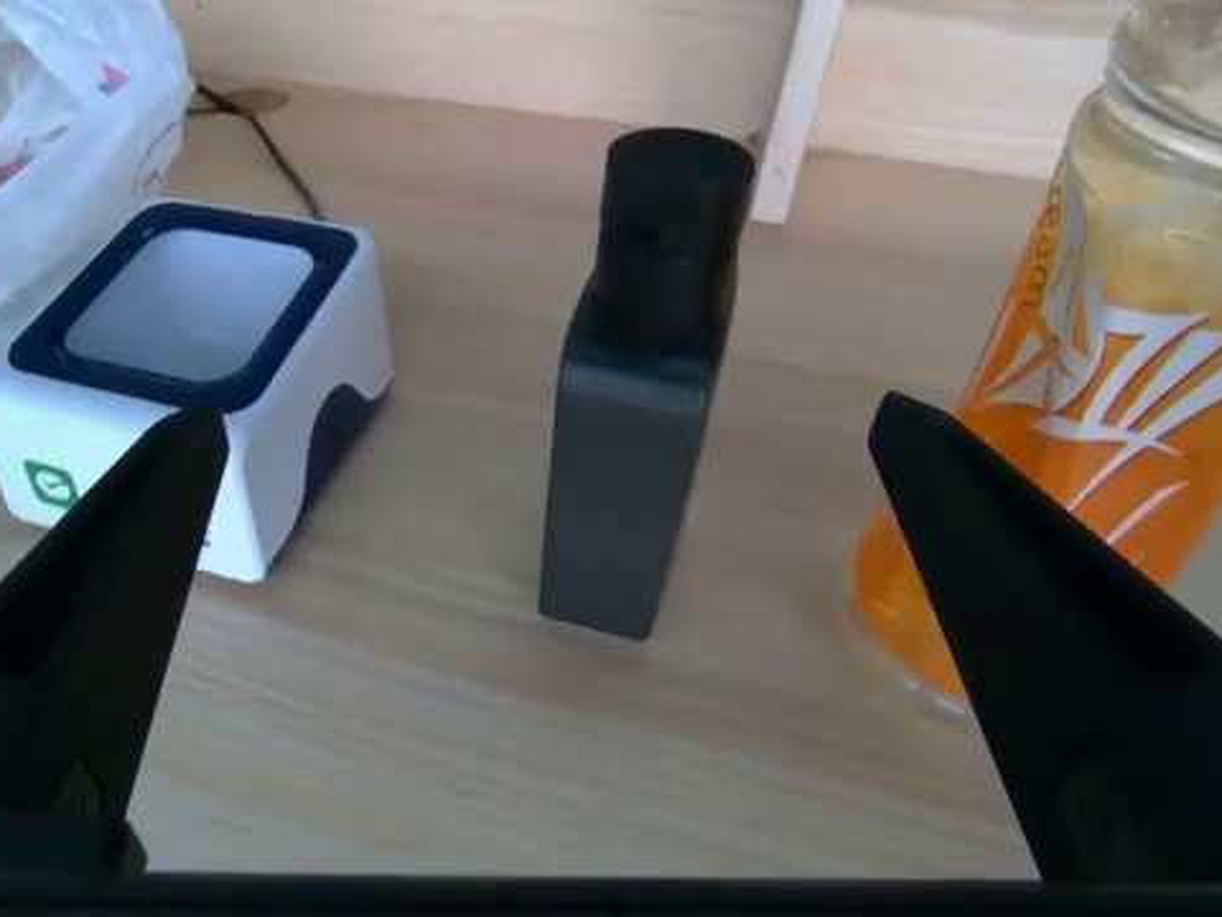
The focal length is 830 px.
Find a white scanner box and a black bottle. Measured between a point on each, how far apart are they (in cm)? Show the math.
White scanner box: pixel (217, 314), depth ≈ 26.7 cm
Black bottle: pixel (645, 334), depth ≈ 17.9 cm
Difference across the image ≈ 12.3 cm
Depth difference = 26.7 - 17.9 = 8.8 cm
Straight-line distance = √(difference across the image² + depth difference²) = √(12.3² + 8.8²) = 15.1 cm
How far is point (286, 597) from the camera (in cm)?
26.3
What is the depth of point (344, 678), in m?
0.243
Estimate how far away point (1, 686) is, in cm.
7.3
